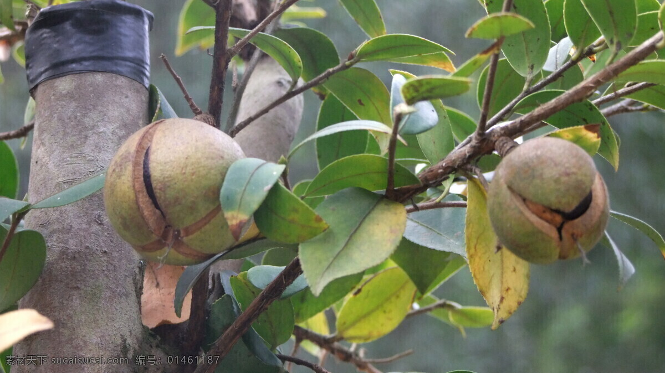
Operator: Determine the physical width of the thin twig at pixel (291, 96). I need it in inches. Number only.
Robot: 0.1
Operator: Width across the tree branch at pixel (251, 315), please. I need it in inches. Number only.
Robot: 0.2
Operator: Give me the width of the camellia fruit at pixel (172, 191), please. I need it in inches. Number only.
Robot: 1.6
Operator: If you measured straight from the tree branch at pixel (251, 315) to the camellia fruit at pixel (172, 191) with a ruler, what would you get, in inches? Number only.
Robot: 2.3
